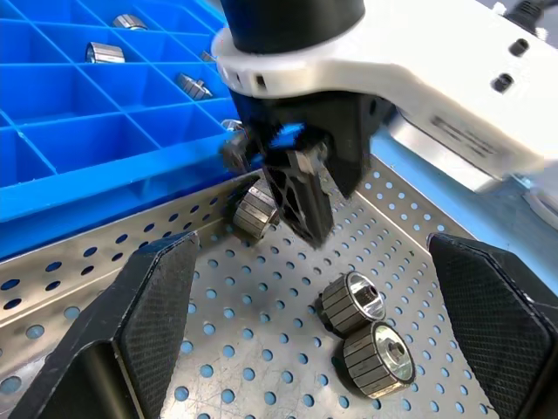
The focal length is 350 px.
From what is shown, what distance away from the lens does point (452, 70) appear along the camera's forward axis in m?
0.10

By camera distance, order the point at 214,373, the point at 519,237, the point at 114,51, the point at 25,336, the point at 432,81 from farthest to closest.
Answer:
the point at 519,237
the point at 114,51
the point at 214,373
the point at 25,336
the point at 432,81

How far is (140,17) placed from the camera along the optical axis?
313 mm

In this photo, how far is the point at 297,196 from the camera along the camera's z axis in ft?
0.52

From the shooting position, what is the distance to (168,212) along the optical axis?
17.3cm

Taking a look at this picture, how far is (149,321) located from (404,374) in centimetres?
15.9

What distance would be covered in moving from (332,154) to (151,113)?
0.425 ft

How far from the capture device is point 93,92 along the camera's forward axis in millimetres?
208

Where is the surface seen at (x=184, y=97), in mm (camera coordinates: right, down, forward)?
(-65, -82, 247)

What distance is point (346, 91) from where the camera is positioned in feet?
0.37

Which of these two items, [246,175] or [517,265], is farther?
[246,175]

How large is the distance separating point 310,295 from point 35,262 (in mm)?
151

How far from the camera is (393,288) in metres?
0.26

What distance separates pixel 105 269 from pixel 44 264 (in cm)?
3.7

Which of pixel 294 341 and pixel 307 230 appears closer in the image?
pixel 307 230

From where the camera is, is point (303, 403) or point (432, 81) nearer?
point (432, 81)

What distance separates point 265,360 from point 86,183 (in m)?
0.12

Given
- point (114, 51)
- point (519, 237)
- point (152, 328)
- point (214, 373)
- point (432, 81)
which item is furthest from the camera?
point (519, 237)

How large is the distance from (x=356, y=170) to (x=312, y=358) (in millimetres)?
108

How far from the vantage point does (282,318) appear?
201 mm

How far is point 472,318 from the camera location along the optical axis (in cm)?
7.8

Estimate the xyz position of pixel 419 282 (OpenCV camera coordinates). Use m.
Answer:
(0.118, 0.058, 0.279)

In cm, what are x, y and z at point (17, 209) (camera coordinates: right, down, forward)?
(-8.2, -0.1, 10.9)
